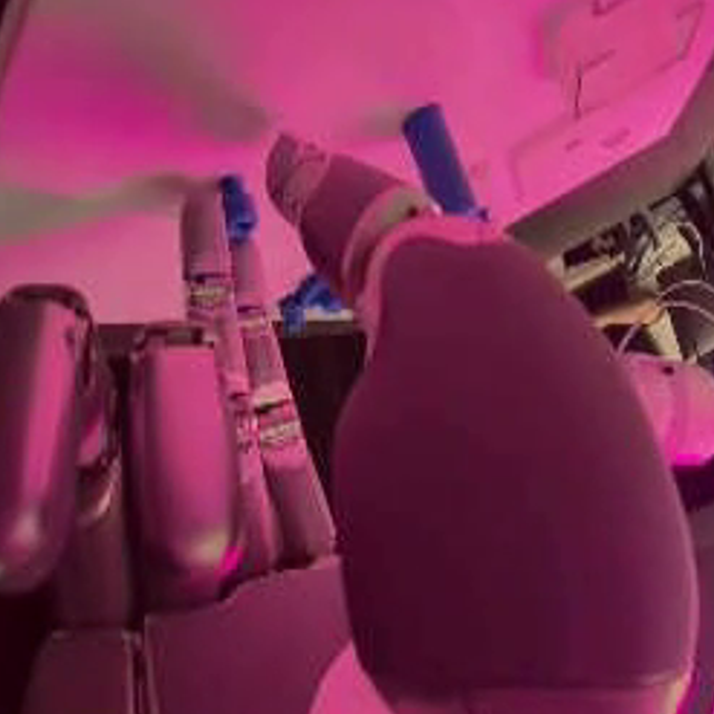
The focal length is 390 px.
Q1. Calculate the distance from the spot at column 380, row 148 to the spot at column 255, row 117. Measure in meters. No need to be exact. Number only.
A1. 0.07

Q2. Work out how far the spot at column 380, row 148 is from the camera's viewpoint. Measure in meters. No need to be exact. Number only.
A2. 0.17

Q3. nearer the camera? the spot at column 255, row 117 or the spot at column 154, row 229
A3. spot at column 255, row 117

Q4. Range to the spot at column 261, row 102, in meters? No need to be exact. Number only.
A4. 0.12

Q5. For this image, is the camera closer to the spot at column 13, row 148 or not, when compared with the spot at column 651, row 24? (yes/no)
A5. Yes.

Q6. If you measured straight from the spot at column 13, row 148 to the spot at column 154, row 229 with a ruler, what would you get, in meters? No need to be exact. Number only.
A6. 0.07

